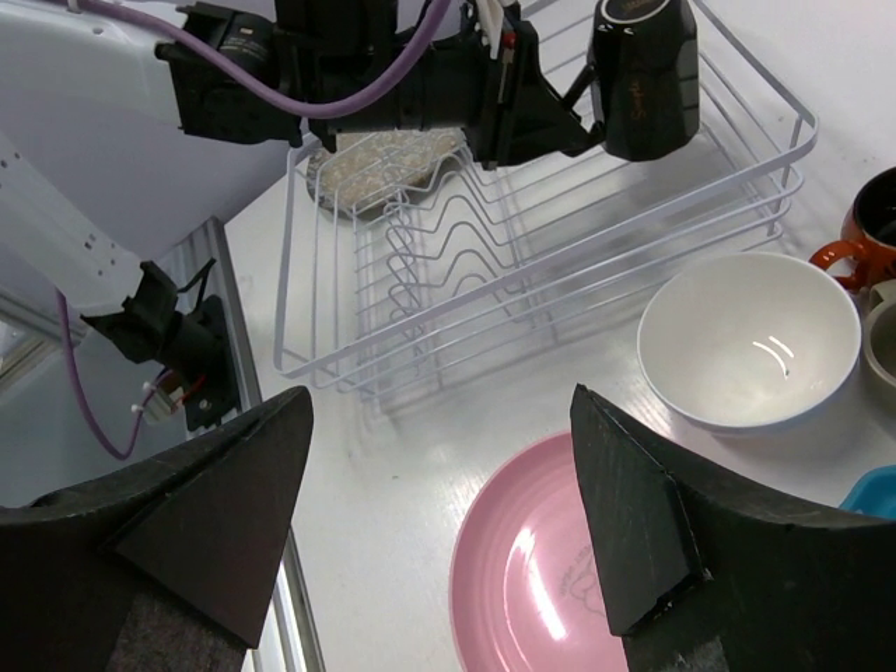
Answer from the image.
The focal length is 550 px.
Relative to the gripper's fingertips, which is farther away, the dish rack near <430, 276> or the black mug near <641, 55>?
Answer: the dish rack
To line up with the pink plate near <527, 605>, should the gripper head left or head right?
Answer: right
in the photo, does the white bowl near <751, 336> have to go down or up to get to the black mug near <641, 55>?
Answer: up
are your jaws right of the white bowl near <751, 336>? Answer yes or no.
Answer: no
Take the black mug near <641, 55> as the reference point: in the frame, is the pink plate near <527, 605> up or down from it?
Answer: down
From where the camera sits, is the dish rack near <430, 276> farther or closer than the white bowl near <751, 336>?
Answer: farther
